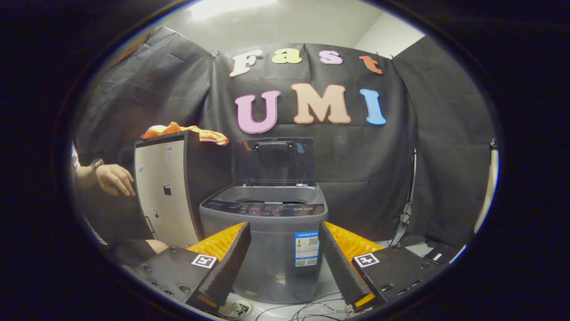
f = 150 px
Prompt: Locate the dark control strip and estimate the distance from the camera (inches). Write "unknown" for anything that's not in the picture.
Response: (265, 209), 13.9 inches

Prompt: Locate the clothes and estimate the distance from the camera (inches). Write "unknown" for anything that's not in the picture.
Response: (173, 128), 13.1 inches

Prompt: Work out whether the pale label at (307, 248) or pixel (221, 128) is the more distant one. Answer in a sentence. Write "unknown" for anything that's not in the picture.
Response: That's pixel (221, 128).

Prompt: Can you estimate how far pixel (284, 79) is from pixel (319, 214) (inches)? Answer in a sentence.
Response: I get 35.5 inches.

